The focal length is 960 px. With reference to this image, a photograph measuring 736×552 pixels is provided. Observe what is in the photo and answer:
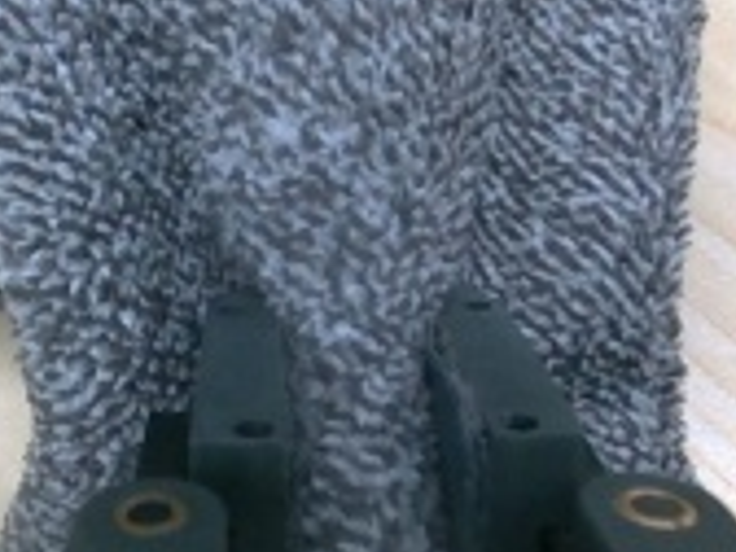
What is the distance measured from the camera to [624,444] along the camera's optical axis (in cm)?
10.0

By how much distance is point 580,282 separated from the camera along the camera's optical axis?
10.1cm

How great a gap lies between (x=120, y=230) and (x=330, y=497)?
0.03m

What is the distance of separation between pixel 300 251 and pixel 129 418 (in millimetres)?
24

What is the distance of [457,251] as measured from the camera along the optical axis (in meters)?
0.10

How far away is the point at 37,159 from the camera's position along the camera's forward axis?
0.09 metres

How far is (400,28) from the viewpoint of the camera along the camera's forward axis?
9.2 cm

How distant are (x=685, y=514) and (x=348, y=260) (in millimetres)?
37

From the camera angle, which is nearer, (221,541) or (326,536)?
(221,541)

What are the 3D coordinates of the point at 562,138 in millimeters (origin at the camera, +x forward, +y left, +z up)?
(102, -20, 14)

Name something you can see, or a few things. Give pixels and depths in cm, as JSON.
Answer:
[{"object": "grey cloth", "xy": [326, 63], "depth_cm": 9.1}]

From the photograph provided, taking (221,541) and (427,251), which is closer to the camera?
(221,541)

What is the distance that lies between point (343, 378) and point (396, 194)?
0.02m

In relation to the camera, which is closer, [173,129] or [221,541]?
[221,541]

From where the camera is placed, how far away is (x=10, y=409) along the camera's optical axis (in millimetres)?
143

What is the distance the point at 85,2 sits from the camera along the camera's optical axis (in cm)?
8.9

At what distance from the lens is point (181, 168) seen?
0.306ft

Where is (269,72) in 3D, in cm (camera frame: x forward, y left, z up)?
(9.1, 1.0, 1.9)
